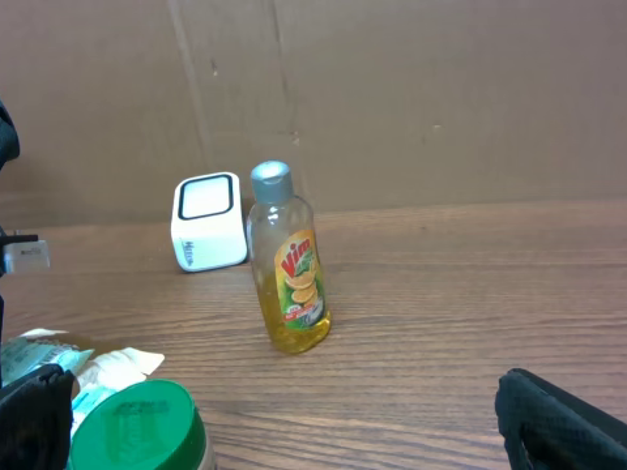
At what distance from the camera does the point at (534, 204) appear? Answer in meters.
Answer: 0.567 meters
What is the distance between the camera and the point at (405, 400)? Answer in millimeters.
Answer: 312 millimeters
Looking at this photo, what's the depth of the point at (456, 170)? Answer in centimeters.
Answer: 57.7 centimeters
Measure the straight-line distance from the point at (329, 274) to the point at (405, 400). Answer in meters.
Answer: 0.191 meters
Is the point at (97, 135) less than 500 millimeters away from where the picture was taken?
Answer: No
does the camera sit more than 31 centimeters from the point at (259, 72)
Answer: Yes
